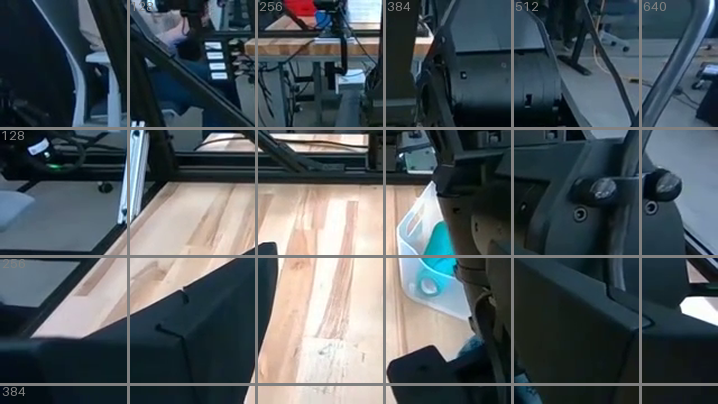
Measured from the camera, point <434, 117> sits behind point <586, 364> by 6 inches.
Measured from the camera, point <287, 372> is 13 inches away.
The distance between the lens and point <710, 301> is 15 inches.
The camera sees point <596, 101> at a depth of 126 inches.
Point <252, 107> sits 65 inches from the camera.
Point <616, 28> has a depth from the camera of 177 inches.
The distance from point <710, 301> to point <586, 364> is 18 inches.
